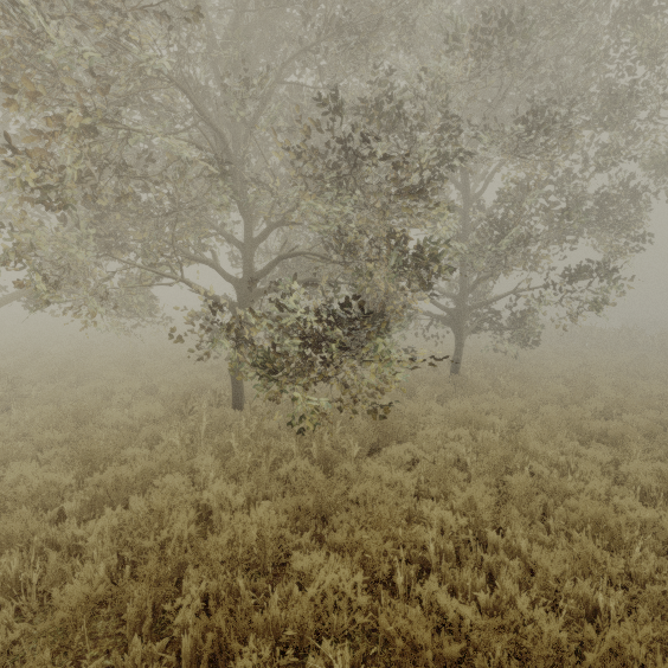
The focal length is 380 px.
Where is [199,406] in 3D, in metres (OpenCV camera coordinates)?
(-2.97, 1.62, 8.47)

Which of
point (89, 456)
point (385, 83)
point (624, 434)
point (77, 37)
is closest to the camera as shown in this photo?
point (89, 456)

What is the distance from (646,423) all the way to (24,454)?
1306 centimetres

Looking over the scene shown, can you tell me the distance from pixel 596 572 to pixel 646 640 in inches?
30.8

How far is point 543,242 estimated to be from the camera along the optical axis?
12038mm

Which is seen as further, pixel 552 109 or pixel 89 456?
pixel 552 109

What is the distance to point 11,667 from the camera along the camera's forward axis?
322cm

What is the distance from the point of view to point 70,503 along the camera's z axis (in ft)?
16.9

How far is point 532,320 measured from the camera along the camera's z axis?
13.6m

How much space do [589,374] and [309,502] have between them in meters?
13.0

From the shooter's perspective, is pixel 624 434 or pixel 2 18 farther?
pixel 624 434

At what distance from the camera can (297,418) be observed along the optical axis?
5.67 meters

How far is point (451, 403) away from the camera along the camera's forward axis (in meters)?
10.0

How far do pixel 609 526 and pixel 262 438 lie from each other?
18.3 feet

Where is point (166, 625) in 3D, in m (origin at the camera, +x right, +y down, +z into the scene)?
(-1.59, 2.79, 3.64)

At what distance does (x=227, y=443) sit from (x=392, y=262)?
14.4ft

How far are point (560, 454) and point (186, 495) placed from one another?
6.64 metres

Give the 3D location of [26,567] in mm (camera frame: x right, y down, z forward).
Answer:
(-3141, 2395, 3944)

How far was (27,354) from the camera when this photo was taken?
1453 cm

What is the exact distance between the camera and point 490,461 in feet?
21.0

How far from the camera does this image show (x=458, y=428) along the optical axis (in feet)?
27.4

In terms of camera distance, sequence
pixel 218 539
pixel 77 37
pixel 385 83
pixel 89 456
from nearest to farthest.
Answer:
pixel 218 539 < pixel 89 456 < pixel 385 83 < pixel 77 37

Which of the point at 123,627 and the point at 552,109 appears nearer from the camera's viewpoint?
the point at 123,627
